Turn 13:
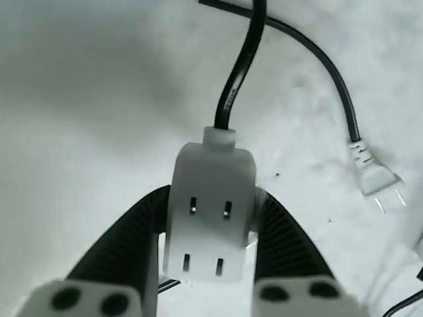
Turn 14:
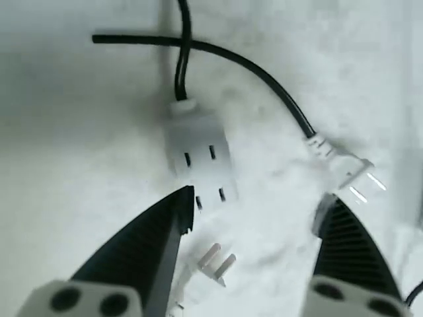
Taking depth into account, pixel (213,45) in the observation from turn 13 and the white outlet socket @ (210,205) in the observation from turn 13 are 87 millimetres apart.
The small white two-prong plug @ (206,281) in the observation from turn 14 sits 178 millimetres from the camera.
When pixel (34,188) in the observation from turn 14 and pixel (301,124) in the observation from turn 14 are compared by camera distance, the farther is pixel (301,124) in the observation from turn 14.
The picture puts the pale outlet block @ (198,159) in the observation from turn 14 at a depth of 160 millimetres.
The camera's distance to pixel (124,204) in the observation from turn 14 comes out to 155 millimetres.
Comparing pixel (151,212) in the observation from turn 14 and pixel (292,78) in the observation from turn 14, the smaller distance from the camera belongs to pixel (151,212) in the observation from turn 14.
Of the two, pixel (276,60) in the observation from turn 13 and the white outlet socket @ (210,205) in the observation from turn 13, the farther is pixel (276,60) in the observation from turn 13.
